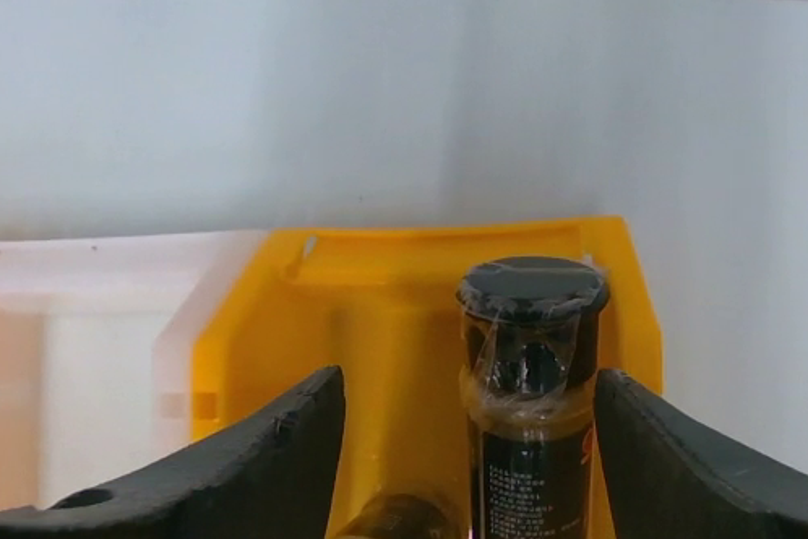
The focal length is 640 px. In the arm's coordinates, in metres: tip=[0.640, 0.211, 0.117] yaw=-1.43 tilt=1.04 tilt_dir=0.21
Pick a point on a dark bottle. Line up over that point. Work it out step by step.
Dark bottle: at (532, 309)
Going straight down, the gripper lands at: (474, 383)
Offset right in the picture ≈ 0.015 m
Offset up in the picture ≈ 0.016 m
Picture right, in the arm's axes = (cos(yaw), sin(yaw)) = (cos(-1.43), sin(-1.43)) = (0.140, -0.990)
Picture up, in the arm's axes = (-sin(yaw), cos(yaw)) = (0.990, 0.140)
Move = offset right × picture right + offset up × picture up = 0.015 × (0.140, -0.990) + 0.016 × (0.990, 0.140) = (0.018, -0.013) m
Target = tip + move = (0.640, 0.211) + (0.018, -0.013) = (0.658, 0.198) m
Distance to move = √(0.018² + (-0.013)²) = 0.022 m
Already lined up (within 0.02 m)? 0.022 ≥ 0.02, so no
